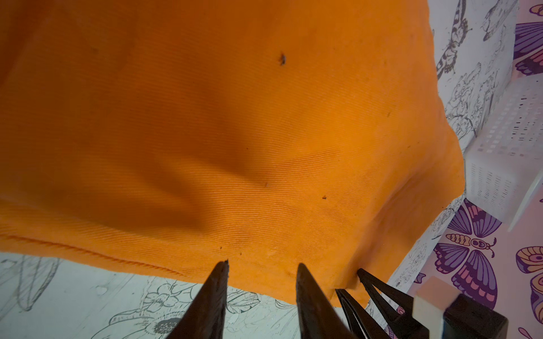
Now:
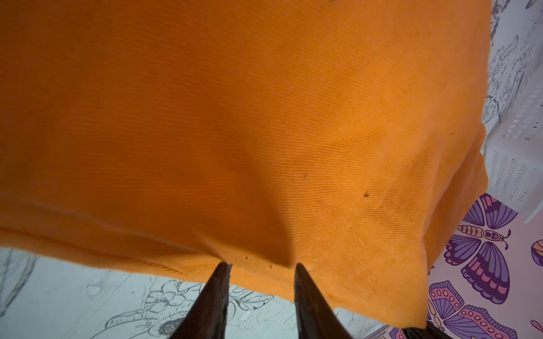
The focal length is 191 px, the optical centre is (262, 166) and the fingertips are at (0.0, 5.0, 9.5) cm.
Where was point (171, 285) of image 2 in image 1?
[165, 287]
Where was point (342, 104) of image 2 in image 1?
[298, 132]
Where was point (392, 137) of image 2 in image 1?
[345, 153]
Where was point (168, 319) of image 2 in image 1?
[163, 319]
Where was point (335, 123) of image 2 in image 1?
[293, 145]
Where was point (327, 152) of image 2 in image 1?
[288, 166]
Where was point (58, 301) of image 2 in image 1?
[73, 299]
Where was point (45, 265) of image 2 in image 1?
[65, 268]
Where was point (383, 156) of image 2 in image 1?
[339, 168]
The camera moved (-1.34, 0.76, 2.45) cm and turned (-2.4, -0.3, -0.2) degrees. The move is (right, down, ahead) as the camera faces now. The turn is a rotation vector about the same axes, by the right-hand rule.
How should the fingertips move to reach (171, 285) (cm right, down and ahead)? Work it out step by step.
Match in image 1: (165, 287)
Lens distortion: small
Corrected for the turn = (165, 287) rotated by (2.4, 0.3, 0.2) degrees = (168, 275)
Parallax in y = 275 - 285 = -10 px
Pixels from centre = 275 - 166 = 109 px
Depth = (focal length · move down - pixels from centre · move ahead) / parallax = (191 · 0.76 - 109 · 2.45) / (-10) = (145.16 - 267.05) / (-10) = -121.89 / (-10) = 12.2 cm
Right of the camera ≈ -5.8 cm
Down from the camera ≈ 7.2 cm
Offset = (right, down, depth) - fingertips = (-5.8, 7.2, 12.2) - (0.0, 5.0, 9.5) = (-5.8, 2.2, 2.7) cm
Is that point where the fingertips would close? no
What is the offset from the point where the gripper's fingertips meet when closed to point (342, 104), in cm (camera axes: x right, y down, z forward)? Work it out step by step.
Match in image 1: (298, 132)
Lens distortion: small
Corrected for the turn = (298, 132) rotated by (2.4, 0.3, 0.2) degrees = (299, 124)
Parallax in x = 299 - 342 = -43 px
Pixels from centre = 299 - 262 = 37 px
Depth = (focal length · move right - pixels from centre · move ahead) / parallax = (191 · (-1.34) - 37 · 2.45) / (-43) = (-255.94 - 90.65) / (-43) = -346.59 / (-43) = 8.1 cm
Right of the camera = (x - centre x) · depth / focal length = (342 - 262) · 8.1 / 191 = 3.4 cm
Down from the camera = (y - centre y) · depth / focal length = (104 - 166) · 8.1 / 191 = -2.6 cm
Offset = (right, down, depth) - fingertips = (3.4, -2.6, 8.1) - (0.0, 5.0, 9.5) = (3.4, -7.6, -1.4) cm
Is that point where the fingertips would close? no
